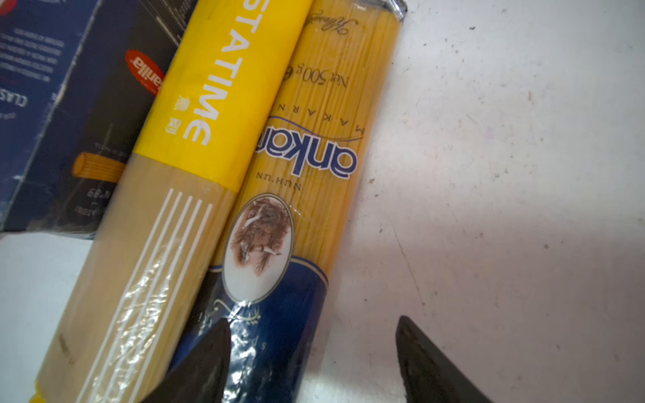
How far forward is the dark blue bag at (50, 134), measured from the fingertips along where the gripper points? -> 4.3cm
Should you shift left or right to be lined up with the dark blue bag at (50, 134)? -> left
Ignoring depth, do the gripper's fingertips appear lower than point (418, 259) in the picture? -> yes
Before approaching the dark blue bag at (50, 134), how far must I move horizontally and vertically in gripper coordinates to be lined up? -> 12.2cm left, 6.7cm up
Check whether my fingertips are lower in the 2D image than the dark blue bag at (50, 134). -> yes
